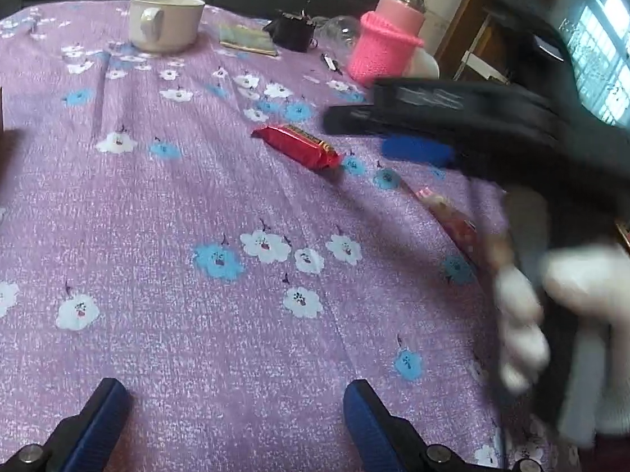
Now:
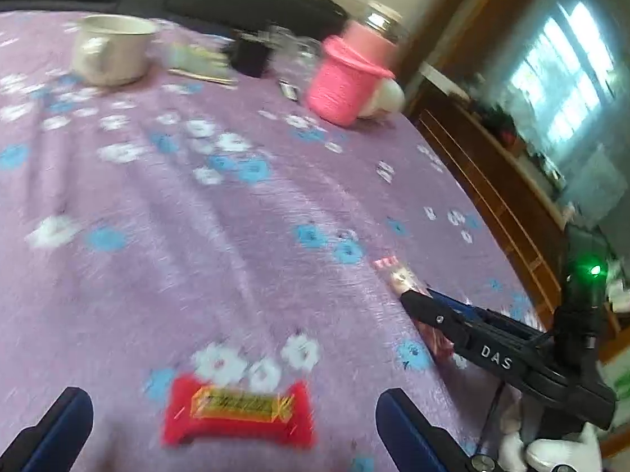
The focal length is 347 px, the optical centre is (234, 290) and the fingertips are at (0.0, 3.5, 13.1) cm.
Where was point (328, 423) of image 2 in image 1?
[373, 312]
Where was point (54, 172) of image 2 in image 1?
[117, 106]
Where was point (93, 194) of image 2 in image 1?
[152, 120]
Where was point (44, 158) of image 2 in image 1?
[108, 96]
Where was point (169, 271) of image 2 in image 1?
[219, 175]
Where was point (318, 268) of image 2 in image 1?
[360, 190]
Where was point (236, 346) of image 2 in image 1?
[281, 234]
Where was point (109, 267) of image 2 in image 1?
[165, 169]
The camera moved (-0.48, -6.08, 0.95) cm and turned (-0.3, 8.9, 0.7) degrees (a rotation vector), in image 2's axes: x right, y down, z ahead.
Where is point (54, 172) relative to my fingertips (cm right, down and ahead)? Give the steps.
In image 1: (117, 106)
Lens distortion: too large to triangulate
Depth by eye ~ 19.9 cm
Right of the camera ~ -12.0 cm
Down from the camera ~ -7.8 cm
From the fingertips = (right, down, depth) - fingertips = (-12.0, -7.8, 19.9) - (0.0, 3.5, 13.1) = (-12.0, -11.3, 6.8) cm
Between the fingers? no
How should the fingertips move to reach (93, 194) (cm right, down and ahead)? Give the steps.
In image 1: (152, 120)
Lens distortion: too large to triangulate
Depth by eye ~ 20.2 cm
Right of the camera ~ -9.0 cm
Down from the camera ~ -6.1 cm
From the fingertips = (right, down, depth) - fingertips = (-9.0, -6.1, 20.2) - (0.0, 3.5, 13.1) = (-9.0, -9.6, 7.1) cm
Between the fingers? no
